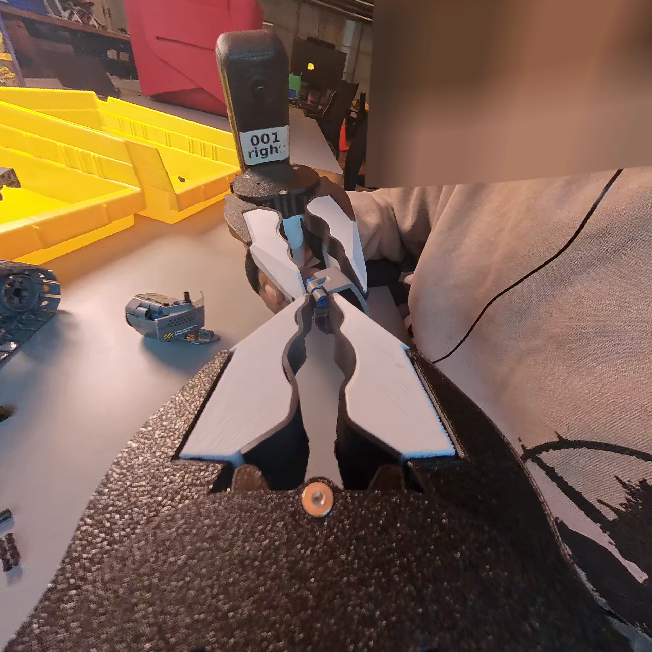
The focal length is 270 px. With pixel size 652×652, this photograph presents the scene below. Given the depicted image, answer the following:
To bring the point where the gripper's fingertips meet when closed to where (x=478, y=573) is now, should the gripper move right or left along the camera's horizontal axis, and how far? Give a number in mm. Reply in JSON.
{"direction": "right", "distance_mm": 24}

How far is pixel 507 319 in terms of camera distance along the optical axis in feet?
0.623

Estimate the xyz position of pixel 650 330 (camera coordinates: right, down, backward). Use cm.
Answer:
(15.0, 0.2, -12.7)

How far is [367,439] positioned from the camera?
0.222 feet

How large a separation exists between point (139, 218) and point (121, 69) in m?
3.353

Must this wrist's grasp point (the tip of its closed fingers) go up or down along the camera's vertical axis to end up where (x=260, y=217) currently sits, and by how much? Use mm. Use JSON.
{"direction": "up", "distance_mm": 65}

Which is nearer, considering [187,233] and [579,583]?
[579,583]

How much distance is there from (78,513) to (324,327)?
0.170 metres

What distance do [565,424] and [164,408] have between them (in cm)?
19.7

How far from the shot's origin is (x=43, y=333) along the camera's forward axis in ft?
0.750

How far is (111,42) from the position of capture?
8.115 ft

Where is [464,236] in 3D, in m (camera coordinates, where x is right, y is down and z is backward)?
(0.120, -0.077, -0.236)

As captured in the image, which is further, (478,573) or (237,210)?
(237,210)

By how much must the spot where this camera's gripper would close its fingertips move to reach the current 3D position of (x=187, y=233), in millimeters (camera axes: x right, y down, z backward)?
(-203, -122, -249)

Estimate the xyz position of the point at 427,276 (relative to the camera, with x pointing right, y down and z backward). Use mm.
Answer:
(99, -48, -269)

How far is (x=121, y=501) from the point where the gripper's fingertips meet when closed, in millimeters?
117

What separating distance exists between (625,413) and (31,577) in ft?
0.966

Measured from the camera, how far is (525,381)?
0.174 meters

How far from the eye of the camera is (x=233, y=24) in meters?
0.716

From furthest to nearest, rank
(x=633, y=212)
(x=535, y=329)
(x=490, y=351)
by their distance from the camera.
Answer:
(x=490, y=351) > (x=535, y=329) > (x=633, y=212)

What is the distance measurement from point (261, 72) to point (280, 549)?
24.6 centimetres

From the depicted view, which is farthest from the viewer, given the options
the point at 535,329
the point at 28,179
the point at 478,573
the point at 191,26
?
the point at 191,26

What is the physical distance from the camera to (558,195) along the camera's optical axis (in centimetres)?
17.0

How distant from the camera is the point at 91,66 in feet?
2.538

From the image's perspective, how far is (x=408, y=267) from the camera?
1.387ft

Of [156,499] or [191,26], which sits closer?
[156,499]

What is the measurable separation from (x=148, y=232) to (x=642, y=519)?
0.517 metres
